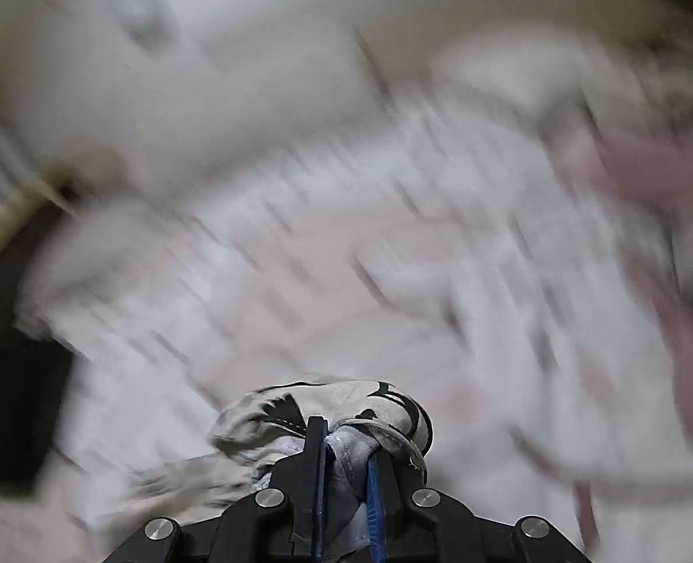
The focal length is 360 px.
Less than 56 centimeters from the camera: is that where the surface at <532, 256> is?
Yep.
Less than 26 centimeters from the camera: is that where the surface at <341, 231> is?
Nope.
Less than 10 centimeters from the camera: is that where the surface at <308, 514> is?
Yep.
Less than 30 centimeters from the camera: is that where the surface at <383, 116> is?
Nope.
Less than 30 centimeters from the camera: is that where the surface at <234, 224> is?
Nope.
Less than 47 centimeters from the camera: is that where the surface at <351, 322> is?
Yep.
